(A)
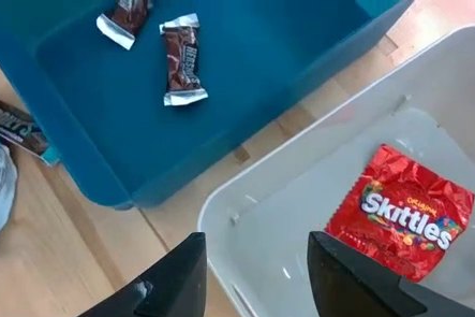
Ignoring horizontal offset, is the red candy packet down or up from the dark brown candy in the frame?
Down
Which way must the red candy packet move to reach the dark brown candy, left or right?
Left
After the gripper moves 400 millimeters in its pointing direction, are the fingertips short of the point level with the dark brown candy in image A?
No
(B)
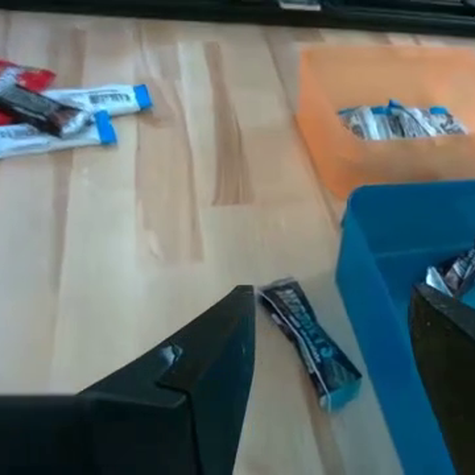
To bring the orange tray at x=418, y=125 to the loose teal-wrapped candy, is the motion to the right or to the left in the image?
Left
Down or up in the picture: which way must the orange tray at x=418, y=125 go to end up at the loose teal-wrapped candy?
Down
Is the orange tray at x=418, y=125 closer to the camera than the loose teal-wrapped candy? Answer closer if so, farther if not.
Farther
